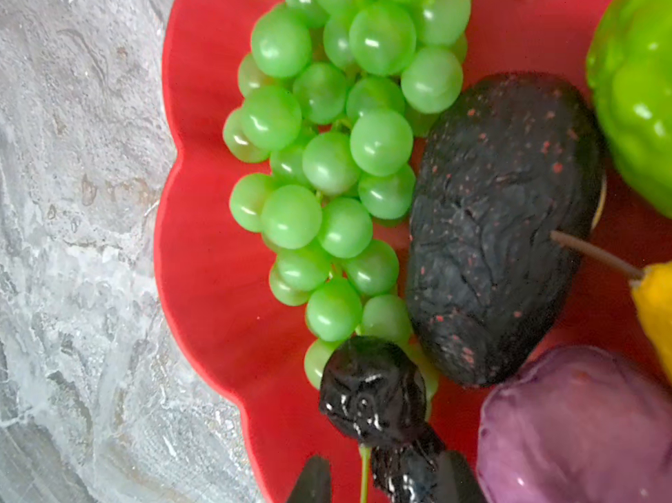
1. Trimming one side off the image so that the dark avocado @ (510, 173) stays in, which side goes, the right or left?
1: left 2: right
1: left
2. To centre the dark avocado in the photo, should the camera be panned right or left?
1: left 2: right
2: right
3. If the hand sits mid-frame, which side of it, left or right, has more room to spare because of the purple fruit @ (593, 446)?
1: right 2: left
2: left
